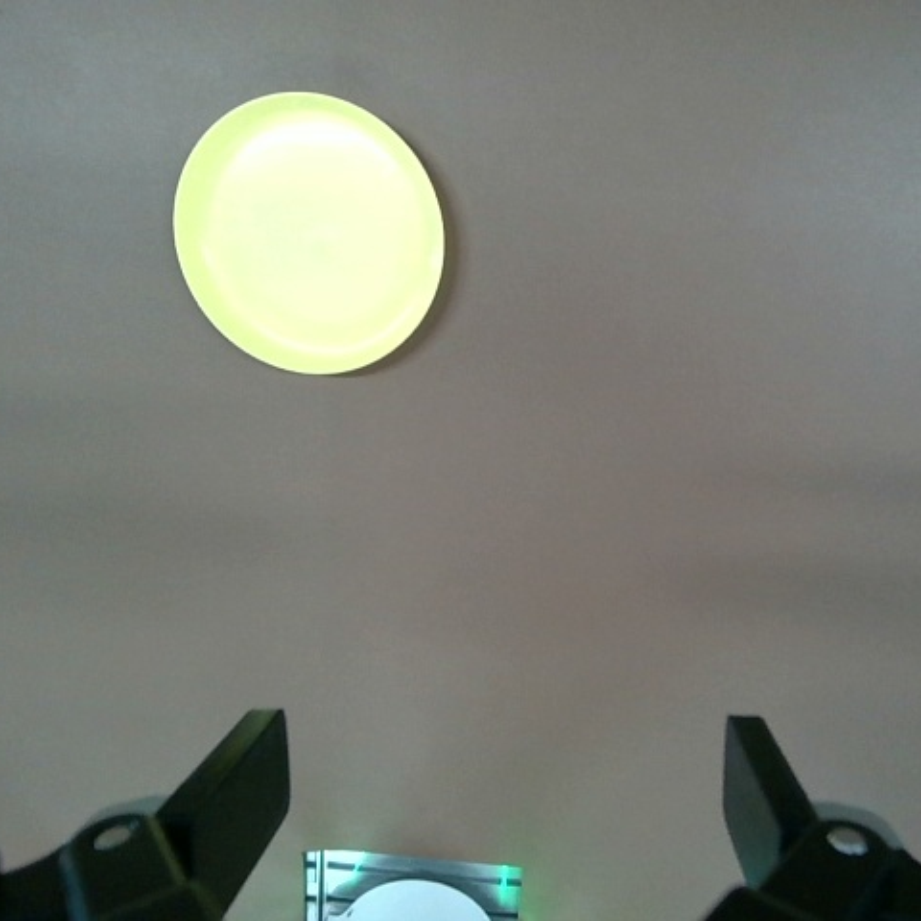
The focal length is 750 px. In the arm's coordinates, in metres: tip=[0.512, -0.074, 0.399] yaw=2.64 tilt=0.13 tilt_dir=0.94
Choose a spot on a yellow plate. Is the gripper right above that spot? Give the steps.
Yellow plate: pixel (309, 219)
Where the gripper would land: (551, 414)
Gap right in the picture: about -0.166 m
Gap up in the picture: about 0.140 m
Picture right, in the arm's axes = (cos(yaw), sin(yaw)) = (cos(2.64), sin(2.64)) = (-0.877, 0.481)
Picture up, in the arm's axes = (-sin(yaw), cos(yaw)) = (-0.481, -0.877)
Move = gap right * picture right + gap up * picture up = -0.166 * (-0.877, 0.481) + 0.140 * (-0.481, -0.877) = (0.078, -0.203) m
Goal = tip + move = (0.512, -0.074) + (0.078, -0.203) = (0.590, -0.277) m
Length of the move = sqrt(0.078^2 + (-0.203)^2) = 0.217 m
Lined up (within 0.02 m)? 0.217 >= 0.02, so no
